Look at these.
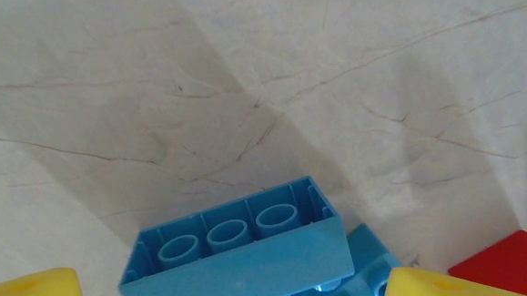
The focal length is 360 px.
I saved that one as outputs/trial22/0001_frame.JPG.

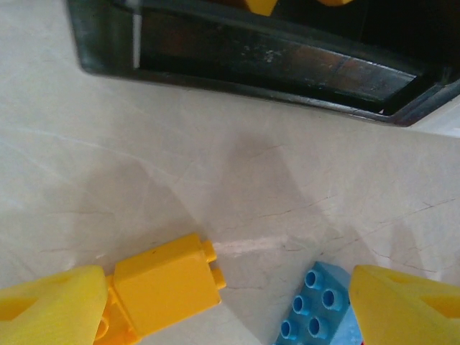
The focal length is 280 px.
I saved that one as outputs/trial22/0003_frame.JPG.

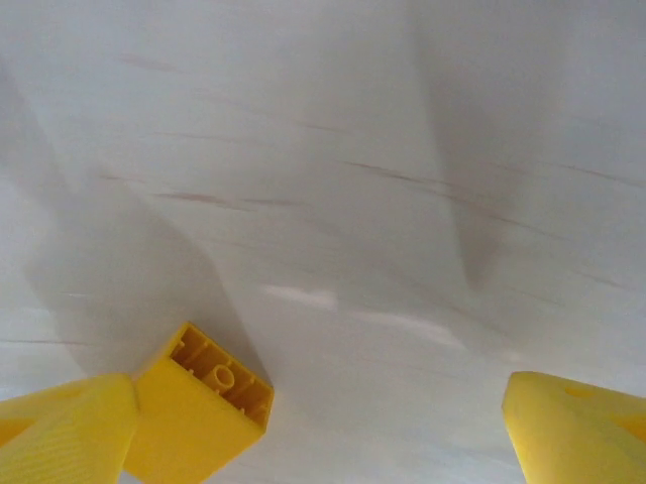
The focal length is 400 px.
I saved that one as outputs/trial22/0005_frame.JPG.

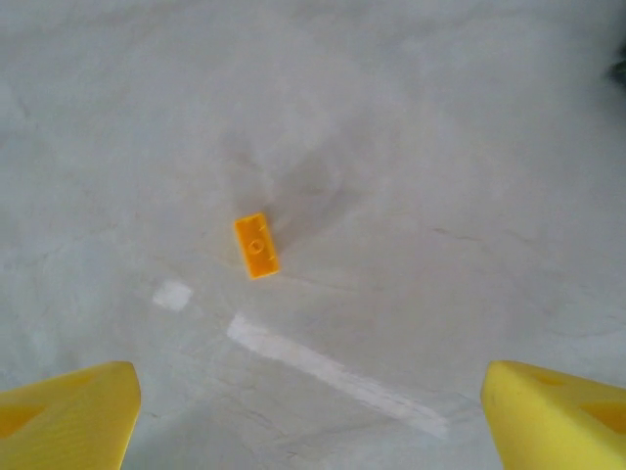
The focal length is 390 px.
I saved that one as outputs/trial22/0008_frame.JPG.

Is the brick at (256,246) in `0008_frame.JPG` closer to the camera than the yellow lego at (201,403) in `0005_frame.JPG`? No
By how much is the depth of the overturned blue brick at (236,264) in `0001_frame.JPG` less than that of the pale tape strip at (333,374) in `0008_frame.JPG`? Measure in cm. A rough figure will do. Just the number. 13
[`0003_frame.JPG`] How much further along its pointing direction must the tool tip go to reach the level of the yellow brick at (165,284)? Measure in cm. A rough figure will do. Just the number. 2
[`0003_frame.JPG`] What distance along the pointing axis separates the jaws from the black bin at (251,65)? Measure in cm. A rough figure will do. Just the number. 2
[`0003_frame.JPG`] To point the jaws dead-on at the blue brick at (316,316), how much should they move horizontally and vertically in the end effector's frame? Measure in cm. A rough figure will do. 4 right / 5 down
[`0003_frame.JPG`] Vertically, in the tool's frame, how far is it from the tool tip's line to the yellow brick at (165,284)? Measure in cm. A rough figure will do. 2 down
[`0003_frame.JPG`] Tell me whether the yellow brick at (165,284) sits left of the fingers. Yes
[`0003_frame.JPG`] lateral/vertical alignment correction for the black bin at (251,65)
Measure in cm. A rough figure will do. 1 right / 6 up
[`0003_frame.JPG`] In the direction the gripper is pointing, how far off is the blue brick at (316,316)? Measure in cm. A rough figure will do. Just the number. 3
